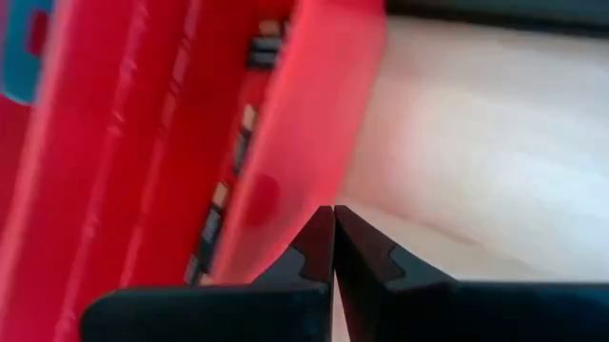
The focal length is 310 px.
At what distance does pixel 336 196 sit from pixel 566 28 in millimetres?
126

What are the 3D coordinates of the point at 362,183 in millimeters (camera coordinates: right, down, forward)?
(31, 7, 165)

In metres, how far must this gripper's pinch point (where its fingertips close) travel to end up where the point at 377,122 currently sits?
0.076

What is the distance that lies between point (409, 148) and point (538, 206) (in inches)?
2.37

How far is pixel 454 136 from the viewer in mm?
149

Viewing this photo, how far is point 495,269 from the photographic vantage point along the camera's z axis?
139 millimetres

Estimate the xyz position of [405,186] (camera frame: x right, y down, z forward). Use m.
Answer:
(0.051, 0.008, 0.157)

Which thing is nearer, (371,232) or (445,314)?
(445,314)

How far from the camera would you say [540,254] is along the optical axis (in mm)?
133

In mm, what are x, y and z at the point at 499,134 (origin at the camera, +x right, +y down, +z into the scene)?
(89, -17, 142)

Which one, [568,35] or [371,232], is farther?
[568,35]

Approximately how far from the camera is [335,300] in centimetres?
16.5

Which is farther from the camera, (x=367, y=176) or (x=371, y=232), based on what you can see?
(x=367, y=176)

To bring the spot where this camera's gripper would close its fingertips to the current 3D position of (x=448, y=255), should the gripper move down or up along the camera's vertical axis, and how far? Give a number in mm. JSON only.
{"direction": "down", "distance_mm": 22}

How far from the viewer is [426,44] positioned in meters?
0.156

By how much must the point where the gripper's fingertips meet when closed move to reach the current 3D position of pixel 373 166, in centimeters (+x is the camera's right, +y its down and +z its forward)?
(2.6, -2.1, 5.4)

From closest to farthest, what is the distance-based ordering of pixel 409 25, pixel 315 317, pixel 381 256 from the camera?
pixel 315 317
pixel 381 256
pixel 409 25

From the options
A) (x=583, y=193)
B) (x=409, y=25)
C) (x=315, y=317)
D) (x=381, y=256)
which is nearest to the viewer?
(x=315, y=317)

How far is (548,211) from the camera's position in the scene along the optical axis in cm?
13.2

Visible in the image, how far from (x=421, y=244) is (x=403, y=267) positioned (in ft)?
0.315

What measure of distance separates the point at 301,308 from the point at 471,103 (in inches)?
5.73

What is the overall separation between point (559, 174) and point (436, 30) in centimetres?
8.7

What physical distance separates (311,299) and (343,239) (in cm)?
5.2

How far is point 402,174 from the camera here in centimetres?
15.8

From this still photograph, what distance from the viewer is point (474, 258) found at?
0.468ft

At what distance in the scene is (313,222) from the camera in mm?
90

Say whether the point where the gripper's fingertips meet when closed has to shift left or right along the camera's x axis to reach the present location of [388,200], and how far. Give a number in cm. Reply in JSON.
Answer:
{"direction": "right", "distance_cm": 3.3}
